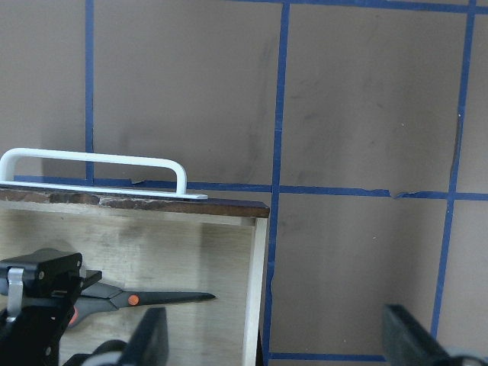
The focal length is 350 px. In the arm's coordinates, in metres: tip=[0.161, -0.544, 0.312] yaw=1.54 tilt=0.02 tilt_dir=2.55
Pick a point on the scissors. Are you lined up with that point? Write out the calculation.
Scissors: at (99, 297)
Spot straight below the gripper: (257, 236)
Offset right in the image ≈ -0.157 m
Offset up in the image ≈ -0.068 m
Image right, in the arm's axes = (cos(yaw), sin(yaw)) = (cos(1.54), sin(1.54)) = (0.031, 1.000)
Image up, in the arm's axes = (-sin(yaw), cos(yaw)) = (-1.000, 0.031)
Move = offset right × image right + offset up × image up = -0.157 × (0.031, 1.000) + (-0.068) × (-1.000, 0.031) = (0.063, -0.159) m
New position = tip + move = (0.161, -0.544) + (0.063, -0.159) = (0.224, -0.703) m
Distance to move = √(0.063² + (-0.159)²) = 0.171 m
Lined up (within 0.02 m)? 0.171 ≥ 0.02, so no
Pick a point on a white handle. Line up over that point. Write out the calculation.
White handle: at (12, 155)
Spot straight below the gripper: (257, 236)
Offset right in the image ≈ -0.217 m
Offset up in the image ≈ 0.074 m
Image right, in the arm's axes = (cos(yaw), sin(yaw)) = (cos(1.54), sin(1.54)) = (0.031, 1.000)
Image up, in the arm's axes = (-sin(yaw), cos(yaw)) = (-1.000, 0.031)
Move = offset right × image right + offset up × image up = -0.217 × (0.031, 1.000) + 0.074 × (-1.000, 0.031) = (-0.081, -0.215) m
New position = tip + move = (0.161, -0.544) + (-0.081, -0.215) = (0.080, -0.759) m
Distance to move = √((-0.081)² + (-0.215)²) = 0.230 m
Lined up already (within 0.02 m)? 0.230 ≥ 0.02, so no
